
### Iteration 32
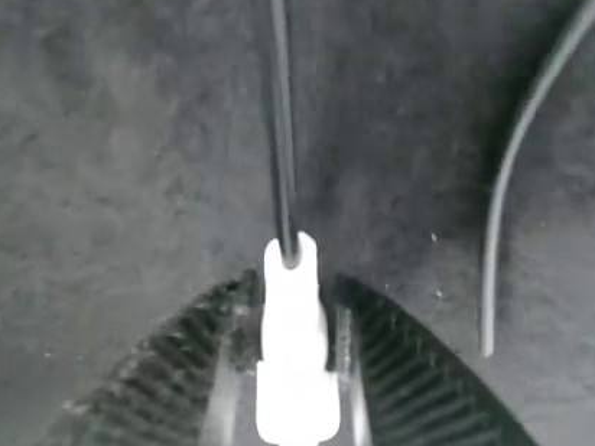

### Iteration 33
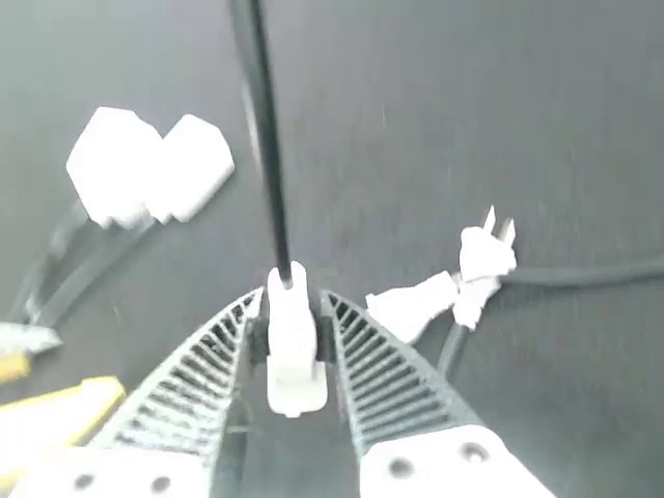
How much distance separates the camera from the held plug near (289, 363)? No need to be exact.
119 mm
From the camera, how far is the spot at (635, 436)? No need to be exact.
179 mm
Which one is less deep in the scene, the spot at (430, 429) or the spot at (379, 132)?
The spot at (430, 429)
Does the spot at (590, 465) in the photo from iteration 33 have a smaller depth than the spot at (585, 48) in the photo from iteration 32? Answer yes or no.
No
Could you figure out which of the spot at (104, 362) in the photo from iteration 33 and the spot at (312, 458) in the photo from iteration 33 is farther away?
The spot at (104, 362) in the photo from iteration 33
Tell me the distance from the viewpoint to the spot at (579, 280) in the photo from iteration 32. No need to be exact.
139 mm
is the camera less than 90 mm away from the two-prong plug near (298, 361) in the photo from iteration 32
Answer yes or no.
No
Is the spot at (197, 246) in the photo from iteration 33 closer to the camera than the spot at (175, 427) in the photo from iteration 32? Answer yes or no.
No
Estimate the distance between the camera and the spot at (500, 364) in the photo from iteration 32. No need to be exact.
168 mm
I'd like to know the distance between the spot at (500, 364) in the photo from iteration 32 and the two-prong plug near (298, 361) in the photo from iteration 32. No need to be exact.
70 mm
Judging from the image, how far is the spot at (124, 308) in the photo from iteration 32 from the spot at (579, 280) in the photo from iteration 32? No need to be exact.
101 mm
